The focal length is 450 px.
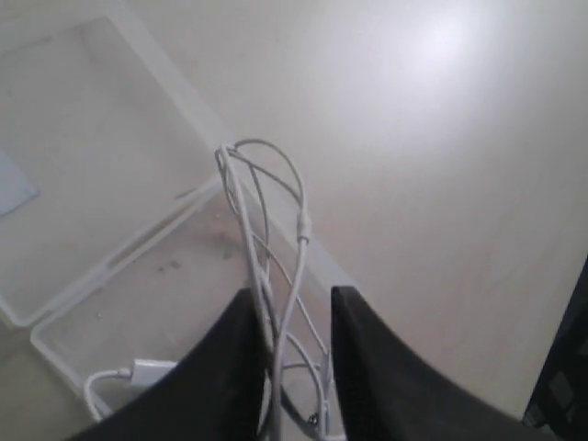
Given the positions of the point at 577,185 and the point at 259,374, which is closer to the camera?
the point at 259,374

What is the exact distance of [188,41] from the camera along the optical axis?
0.228 m

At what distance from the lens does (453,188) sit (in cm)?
29.6

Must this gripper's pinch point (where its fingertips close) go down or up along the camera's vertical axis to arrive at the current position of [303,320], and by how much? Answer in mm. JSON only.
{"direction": "down", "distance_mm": 24}

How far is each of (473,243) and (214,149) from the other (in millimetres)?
177

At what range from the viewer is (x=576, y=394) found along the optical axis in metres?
0.423

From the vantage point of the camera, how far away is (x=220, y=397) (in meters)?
0.077

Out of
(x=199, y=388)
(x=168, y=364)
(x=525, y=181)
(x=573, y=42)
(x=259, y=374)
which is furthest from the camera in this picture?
(x=573, y=42)

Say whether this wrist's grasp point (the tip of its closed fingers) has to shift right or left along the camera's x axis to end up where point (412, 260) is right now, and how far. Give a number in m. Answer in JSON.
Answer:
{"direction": "right", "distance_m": 0.067}

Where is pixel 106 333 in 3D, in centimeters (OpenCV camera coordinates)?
(-6.9, 4.9, 17.0)

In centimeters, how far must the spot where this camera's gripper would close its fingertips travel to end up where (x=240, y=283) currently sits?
8.6

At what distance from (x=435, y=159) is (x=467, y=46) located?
0.394ft

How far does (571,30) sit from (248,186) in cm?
42.6

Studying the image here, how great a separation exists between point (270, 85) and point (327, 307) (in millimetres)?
121

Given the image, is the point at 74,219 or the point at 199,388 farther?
the point at 74,219

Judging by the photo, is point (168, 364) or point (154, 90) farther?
point (154, 90)

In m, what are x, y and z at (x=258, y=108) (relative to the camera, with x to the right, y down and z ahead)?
(-0.018, -0.048, 0.237)

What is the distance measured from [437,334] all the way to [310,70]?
166mm

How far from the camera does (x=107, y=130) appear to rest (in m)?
0.193

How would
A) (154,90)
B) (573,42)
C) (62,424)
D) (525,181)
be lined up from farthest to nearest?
1. (573,42)
2. (525,181)
3. (154,90)
4. (62,424)

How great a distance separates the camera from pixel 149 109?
0.675ft

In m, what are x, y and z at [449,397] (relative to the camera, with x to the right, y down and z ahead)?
(0.024, 0.030, 0.069)

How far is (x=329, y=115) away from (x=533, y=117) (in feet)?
0.691

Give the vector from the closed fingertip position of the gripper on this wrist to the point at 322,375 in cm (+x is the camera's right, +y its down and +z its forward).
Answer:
(1.2, 4.8, 8.7)

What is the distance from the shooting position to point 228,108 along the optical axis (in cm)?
22.7

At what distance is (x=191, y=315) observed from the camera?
187 mm

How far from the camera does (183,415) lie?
6.5 centimetres
